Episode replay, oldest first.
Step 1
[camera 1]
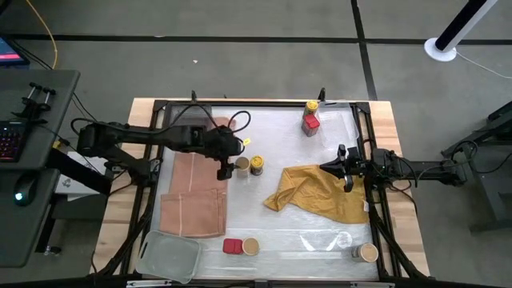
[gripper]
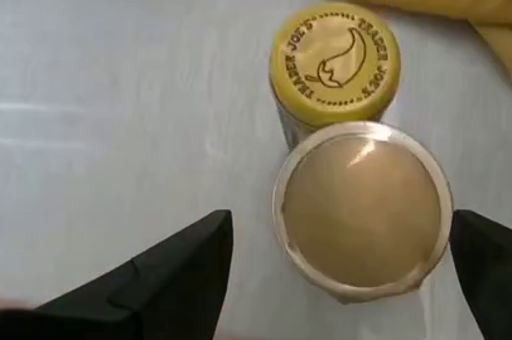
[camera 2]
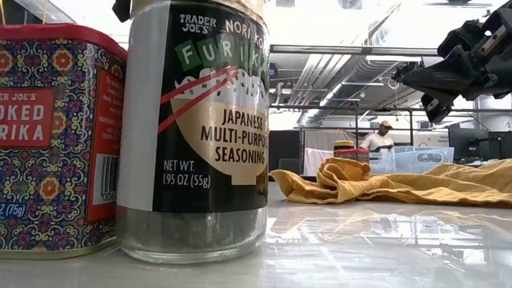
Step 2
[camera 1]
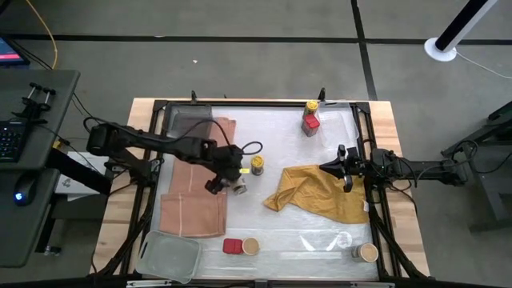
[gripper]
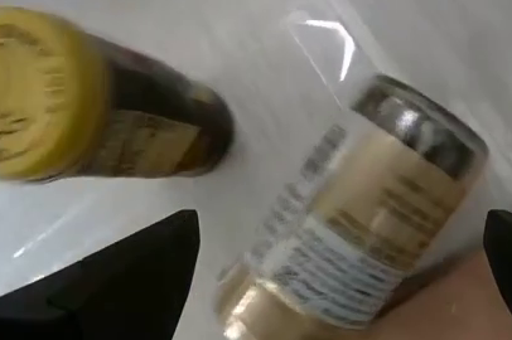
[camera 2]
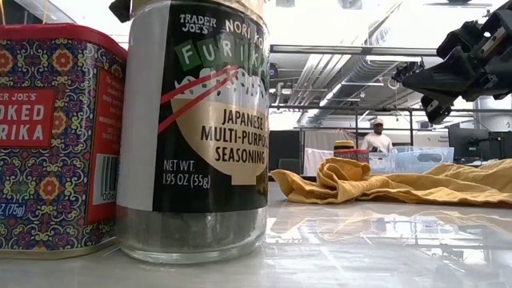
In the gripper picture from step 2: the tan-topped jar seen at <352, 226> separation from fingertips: 0.9 in
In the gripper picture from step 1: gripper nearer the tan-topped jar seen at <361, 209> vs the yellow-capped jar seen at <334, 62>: the tan-topped jar
